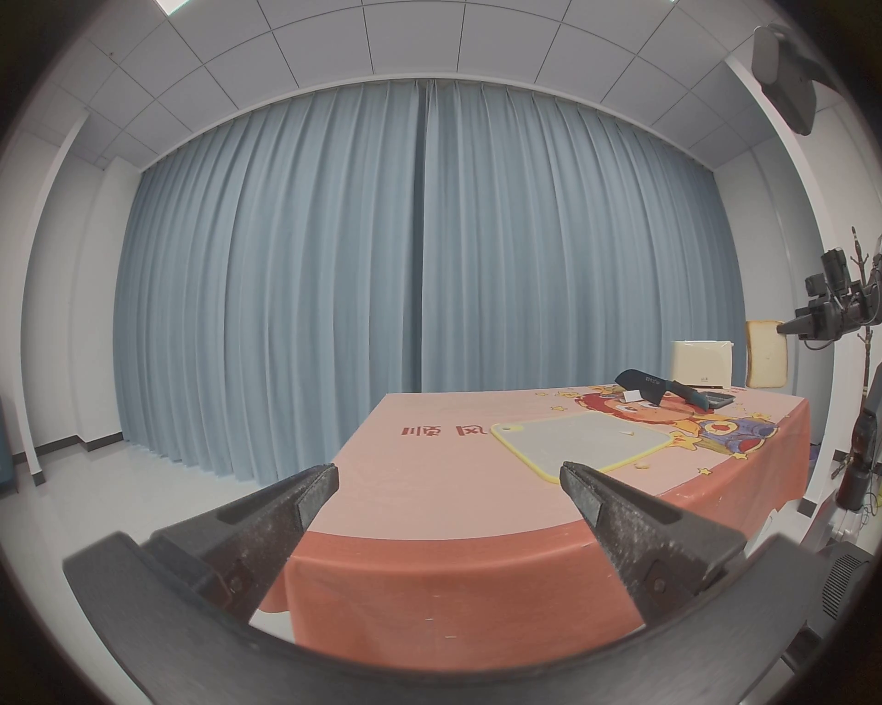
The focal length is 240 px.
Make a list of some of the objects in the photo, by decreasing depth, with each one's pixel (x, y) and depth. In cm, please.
1. blue curtain: [565, 243], 122.6 cm
2. white cutting board: [601, 441], 30.4 cm

